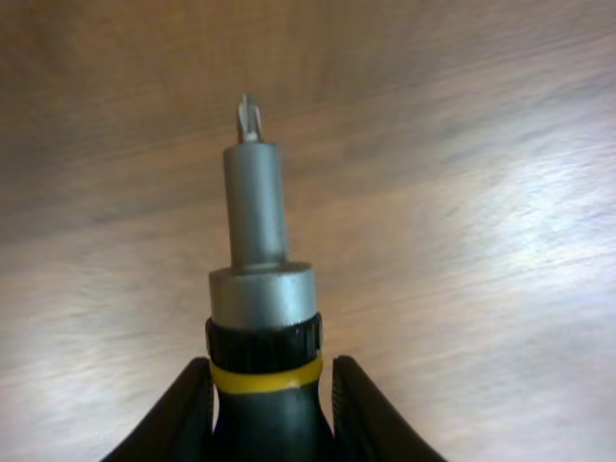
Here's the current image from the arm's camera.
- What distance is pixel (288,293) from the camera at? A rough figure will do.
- 8 cm
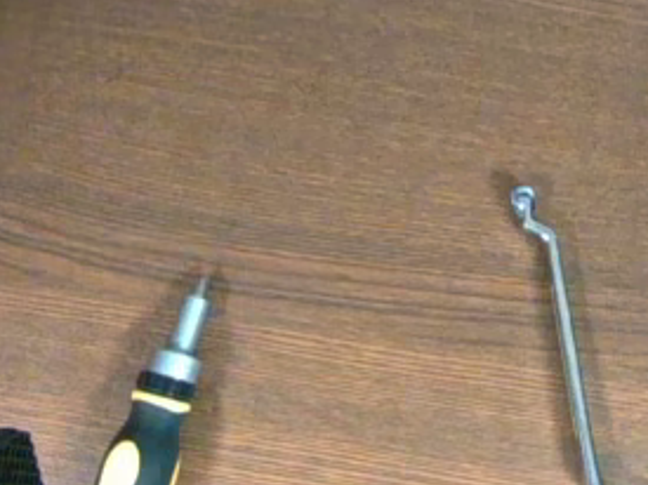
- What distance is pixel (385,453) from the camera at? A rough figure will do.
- 34 cm
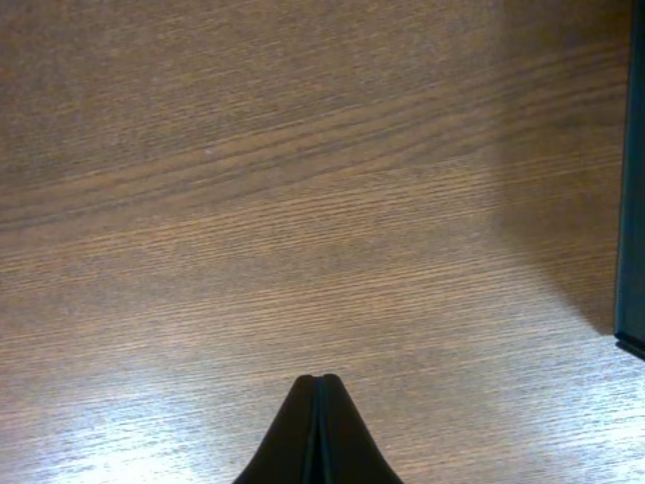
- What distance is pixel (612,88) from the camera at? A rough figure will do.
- 21 cm
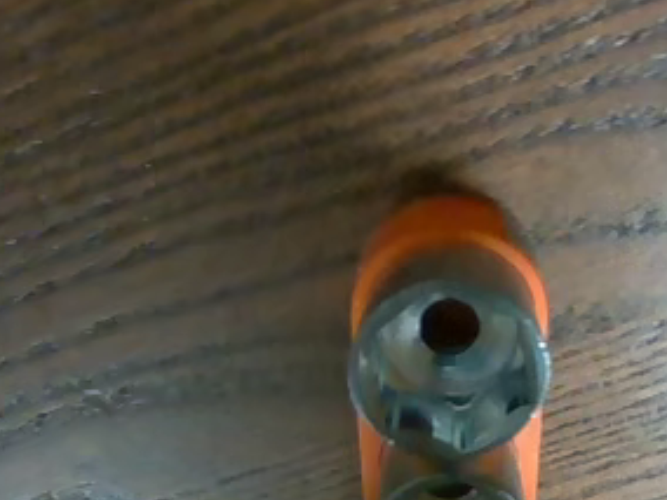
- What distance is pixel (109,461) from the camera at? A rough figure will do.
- 9 cm
